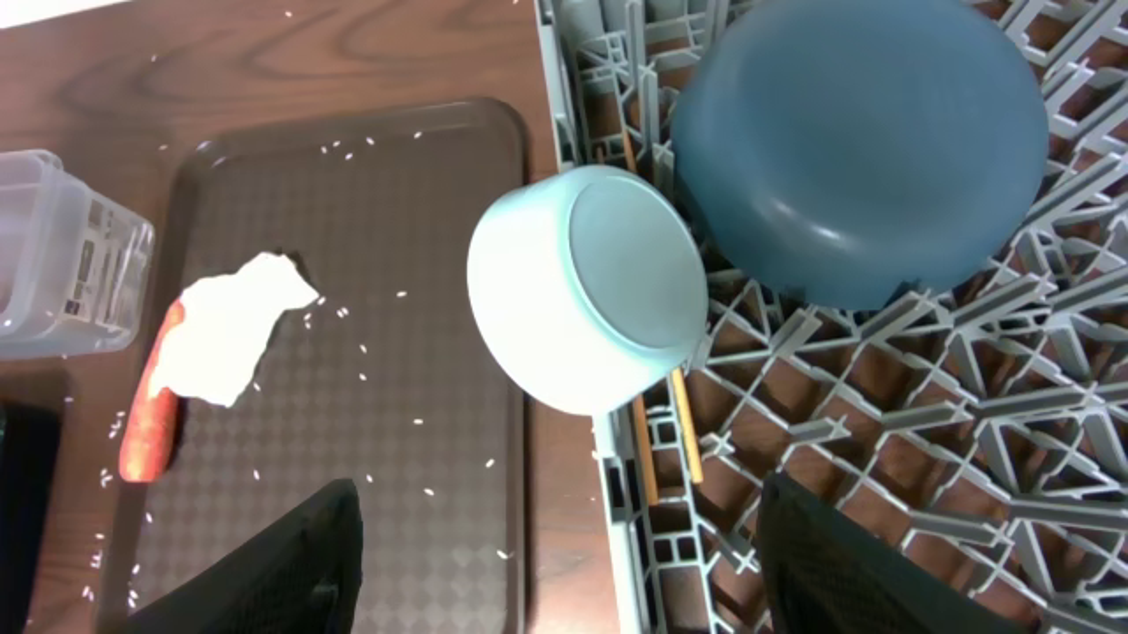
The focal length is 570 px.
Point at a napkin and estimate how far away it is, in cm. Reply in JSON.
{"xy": [230, 326], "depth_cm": 43.3}
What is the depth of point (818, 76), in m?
0.291
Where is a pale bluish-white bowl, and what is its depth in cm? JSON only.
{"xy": [591, 289], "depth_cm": 22.6}
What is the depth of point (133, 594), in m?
0.394
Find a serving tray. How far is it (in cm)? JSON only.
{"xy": [406, 353], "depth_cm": 40.5}
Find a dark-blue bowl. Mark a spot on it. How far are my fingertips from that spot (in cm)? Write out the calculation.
Where the fingertips would meet: at (557, 524), depth ≈ 9.5 cm
Dark-blue bowl: at (862, 143), depth ≈ 28.1 cm
Ahead = object depth - fingertip depth = 28.1 - 9.5 = 18.6 cm
Right of the fingertips ≈ 15.0 cm
Down from the fingertips ≈ -11.9 cm
Total distance = √(ahead² + right² + down²) = √(18.6² + 15.0² + (-11.9)²) = 26.7 cm
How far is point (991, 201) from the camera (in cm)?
27.7
